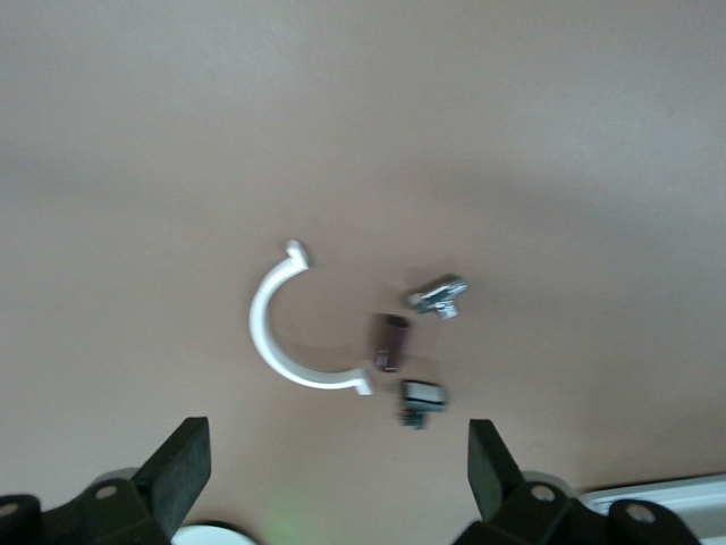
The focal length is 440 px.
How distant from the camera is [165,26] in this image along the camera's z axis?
0.401 metres

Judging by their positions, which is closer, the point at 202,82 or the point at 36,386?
the point at 202,82

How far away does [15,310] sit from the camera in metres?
0.505

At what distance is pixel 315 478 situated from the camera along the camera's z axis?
600mm

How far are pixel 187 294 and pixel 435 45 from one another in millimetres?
368

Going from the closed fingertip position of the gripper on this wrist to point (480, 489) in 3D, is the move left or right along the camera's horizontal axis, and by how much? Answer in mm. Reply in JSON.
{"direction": "right", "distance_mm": 45}

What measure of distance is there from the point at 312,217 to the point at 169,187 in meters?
0.151

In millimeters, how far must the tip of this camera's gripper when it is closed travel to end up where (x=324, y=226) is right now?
330

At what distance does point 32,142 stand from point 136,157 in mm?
103

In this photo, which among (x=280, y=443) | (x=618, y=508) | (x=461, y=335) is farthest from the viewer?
(x=280, y=443)

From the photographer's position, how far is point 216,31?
0.402 m

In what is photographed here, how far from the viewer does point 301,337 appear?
52.0 cm

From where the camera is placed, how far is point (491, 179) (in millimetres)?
454

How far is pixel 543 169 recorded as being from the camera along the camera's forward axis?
1.478ft

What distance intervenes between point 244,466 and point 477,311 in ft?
1.222

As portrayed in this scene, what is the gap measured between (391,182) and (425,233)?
0.218ft

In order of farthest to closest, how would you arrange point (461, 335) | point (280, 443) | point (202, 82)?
point (280, 443) > point (461, 335) > point (202, 82)

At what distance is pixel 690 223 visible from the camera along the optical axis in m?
0.472

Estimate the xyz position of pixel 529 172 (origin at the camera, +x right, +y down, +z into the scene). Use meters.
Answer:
(0.167, -0.108, 0.451)

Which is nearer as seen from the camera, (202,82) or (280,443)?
(202,82)

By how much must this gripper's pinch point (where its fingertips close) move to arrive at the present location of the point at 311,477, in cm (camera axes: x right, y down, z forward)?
(-6.5, 21.1, 43.5)

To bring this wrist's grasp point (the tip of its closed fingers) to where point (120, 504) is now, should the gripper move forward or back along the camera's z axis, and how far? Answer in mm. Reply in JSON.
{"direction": "back", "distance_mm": 59}

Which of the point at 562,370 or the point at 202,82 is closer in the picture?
the point at 202,82

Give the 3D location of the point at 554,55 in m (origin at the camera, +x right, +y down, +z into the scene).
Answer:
(0.177, -0.210, 0.412)

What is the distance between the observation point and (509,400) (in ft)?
1.819

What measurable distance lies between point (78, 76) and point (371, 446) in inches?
20.77

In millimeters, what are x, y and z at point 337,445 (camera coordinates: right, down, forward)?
(-38, 222, 579)
